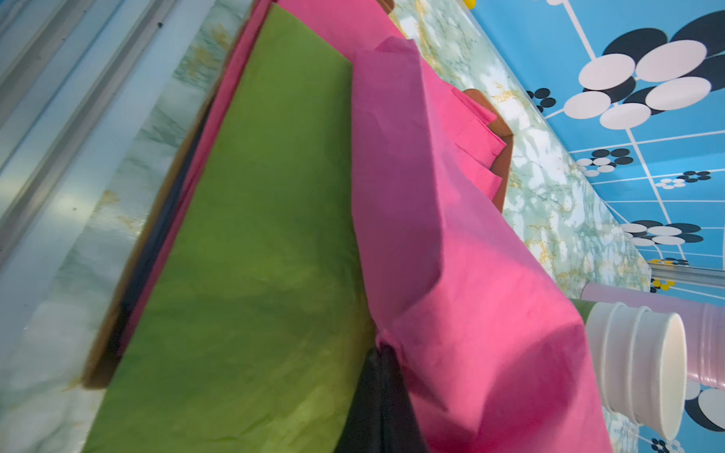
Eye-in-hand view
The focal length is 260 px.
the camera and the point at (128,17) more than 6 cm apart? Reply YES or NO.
YES
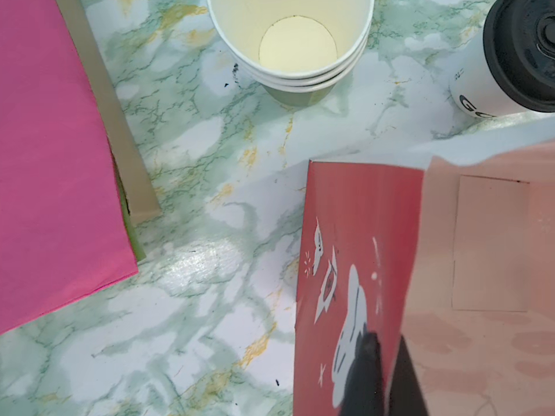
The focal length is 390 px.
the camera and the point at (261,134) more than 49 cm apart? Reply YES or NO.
NO
